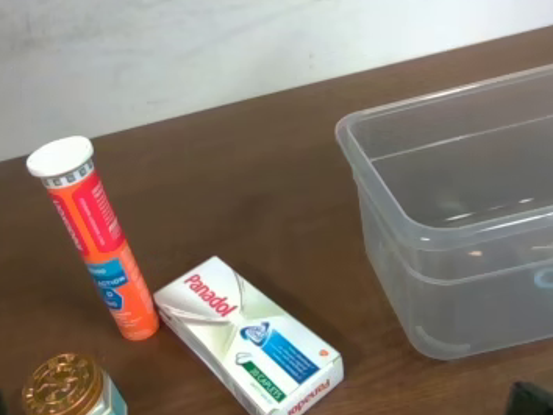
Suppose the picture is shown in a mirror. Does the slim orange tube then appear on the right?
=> Yes
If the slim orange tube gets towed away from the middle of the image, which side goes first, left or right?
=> Left
